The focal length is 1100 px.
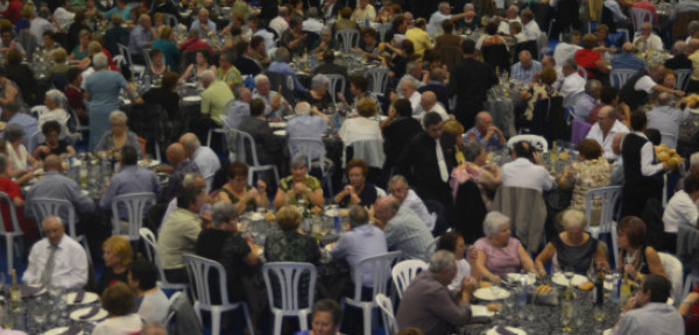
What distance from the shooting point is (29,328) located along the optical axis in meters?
6.32

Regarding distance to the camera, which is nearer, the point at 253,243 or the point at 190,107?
the point at 253,243

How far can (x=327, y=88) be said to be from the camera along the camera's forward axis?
11811mm

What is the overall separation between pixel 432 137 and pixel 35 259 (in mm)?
3403

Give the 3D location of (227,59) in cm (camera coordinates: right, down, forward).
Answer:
(-125, -111, 1132)

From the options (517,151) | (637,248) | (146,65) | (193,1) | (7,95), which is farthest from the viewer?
(193,1)

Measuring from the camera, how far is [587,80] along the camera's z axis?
10929 millimetres

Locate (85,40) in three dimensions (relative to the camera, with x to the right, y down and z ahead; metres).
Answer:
(-2.93, -1.42, 12.20)

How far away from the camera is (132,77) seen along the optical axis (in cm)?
1282

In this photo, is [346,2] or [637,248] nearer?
[637,248]

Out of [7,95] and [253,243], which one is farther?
[7,95]

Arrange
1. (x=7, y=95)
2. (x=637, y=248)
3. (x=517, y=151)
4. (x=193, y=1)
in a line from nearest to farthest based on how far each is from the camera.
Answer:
(x=637, y=248)
(x=517, y=151)
(x=7, y=95)
(x=193, y=1)

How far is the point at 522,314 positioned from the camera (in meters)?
6.43

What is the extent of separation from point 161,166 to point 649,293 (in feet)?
15.3

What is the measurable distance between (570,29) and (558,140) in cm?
740

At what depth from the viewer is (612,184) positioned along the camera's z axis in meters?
8.63

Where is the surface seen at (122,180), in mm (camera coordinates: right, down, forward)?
(-1729, 102, 8376)

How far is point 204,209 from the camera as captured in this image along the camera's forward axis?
7647 mm

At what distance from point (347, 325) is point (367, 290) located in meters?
0.33

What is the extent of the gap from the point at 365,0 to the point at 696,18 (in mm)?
4675

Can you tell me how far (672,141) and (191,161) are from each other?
4.25 metres

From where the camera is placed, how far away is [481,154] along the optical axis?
336 inches

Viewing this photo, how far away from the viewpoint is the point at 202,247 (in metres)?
7.25
